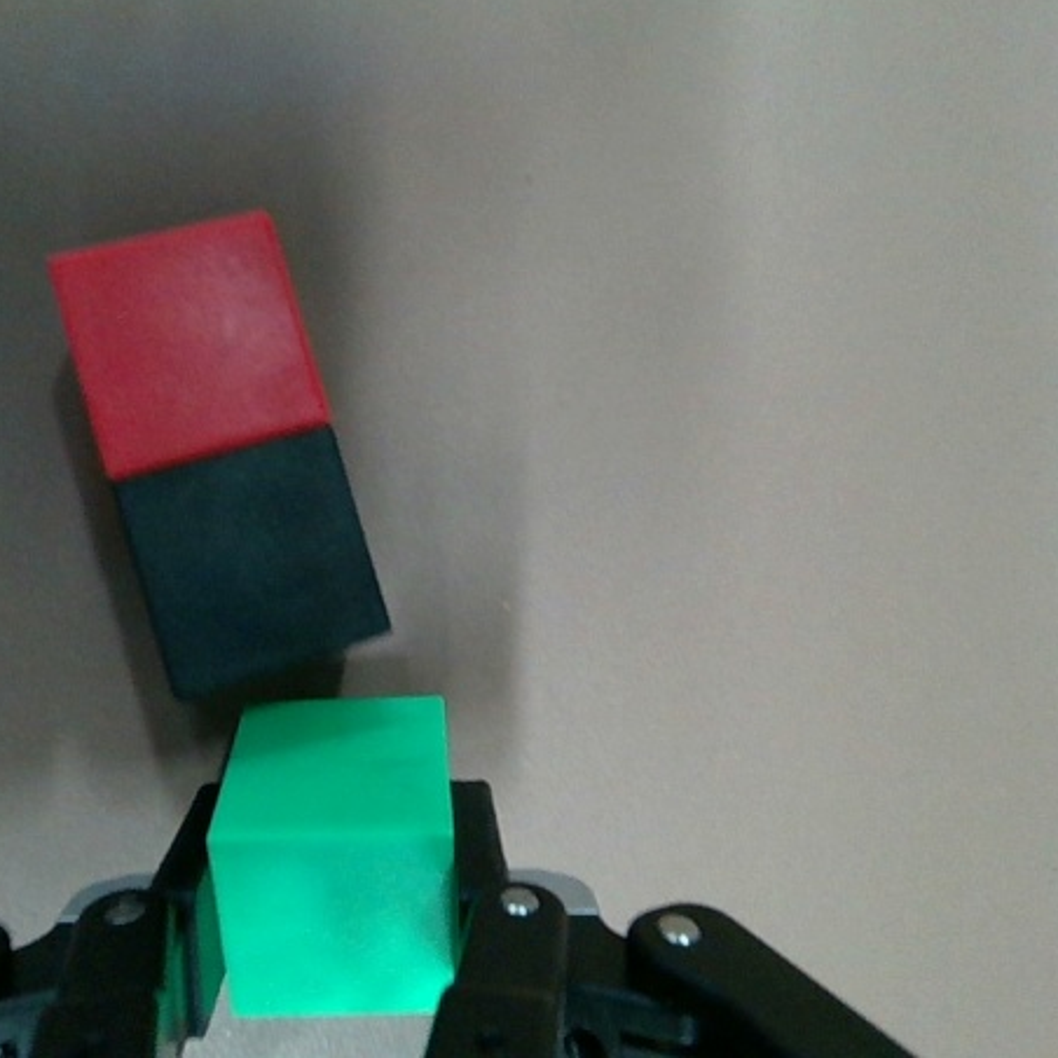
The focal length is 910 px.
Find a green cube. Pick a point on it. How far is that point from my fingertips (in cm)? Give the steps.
Where the fingertips would meet: pixel (344, 829), depth ~ 16.4 cm
Green cube: pixel (333, 829), depth ~ 12.4 cm
Ahead = object depth - fingertip depth = 12.4 - 16.4 = -4.0 cm
Right of the fingertips ~ 0.1 cm
Down from the fingertips ~ -1.4 cm
Straight-line distance = sqrt(ahead**2 + right**2 + down**2) = sqrt((-4.0)**2 + 0.1**2 + (-1.4)**2) = 4.2 cm
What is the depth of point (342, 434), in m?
0.176
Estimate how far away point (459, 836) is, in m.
0.135
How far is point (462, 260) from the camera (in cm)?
18.5
